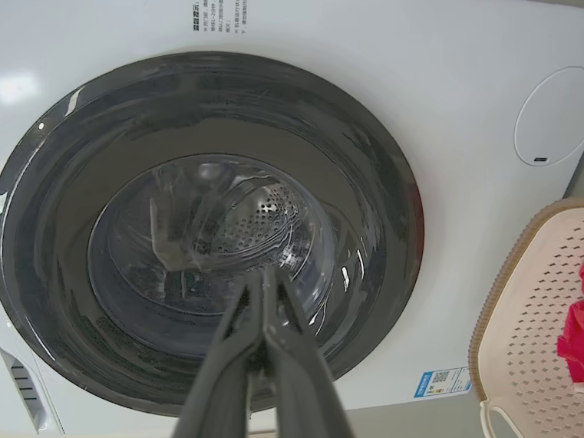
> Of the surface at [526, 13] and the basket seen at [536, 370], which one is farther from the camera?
the basket seen at [536, 370]
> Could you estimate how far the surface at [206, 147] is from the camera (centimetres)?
35 cm
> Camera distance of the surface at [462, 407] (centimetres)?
73 cm
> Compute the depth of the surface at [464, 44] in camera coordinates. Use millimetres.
358 mm
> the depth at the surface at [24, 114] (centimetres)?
33 cm
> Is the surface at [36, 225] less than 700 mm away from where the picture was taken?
yep
